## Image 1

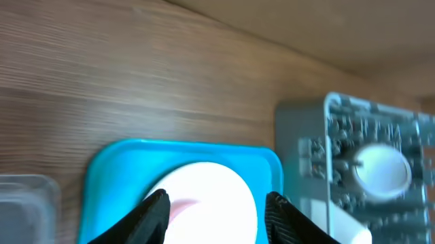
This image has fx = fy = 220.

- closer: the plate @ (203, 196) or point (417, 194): the plate @ (203, 196)
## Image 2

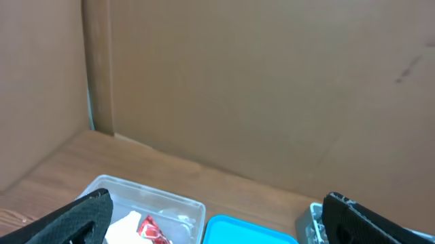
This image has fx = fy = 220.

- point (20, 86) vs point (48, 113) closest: point (20, 86)
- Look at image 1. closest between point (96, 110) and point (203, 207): point (96, 110)
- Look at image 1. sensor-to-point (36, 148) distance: 238 mm
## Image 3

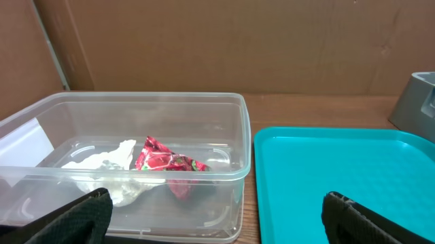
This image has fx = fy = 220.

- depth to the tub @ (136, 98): 359 mm
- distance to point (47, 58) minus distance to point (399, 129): 204 mm
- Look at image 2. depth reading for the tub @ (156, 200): 639 mm
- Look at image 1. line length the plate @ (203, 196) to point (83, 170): 160 mm
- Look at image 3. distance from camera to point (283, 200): 291 mm
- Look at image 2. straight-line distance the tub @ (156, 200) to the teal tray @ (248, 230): 305 mm
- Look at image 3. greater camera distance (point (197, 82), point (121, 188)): point (197, 82)
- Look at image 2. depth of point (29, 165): 694 mm
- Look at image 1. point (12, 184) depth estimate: 223 mm
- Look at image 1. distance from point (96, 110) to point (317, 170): 324 mm
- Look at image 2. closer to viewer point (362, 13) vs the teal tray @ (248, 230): point (362, 13)
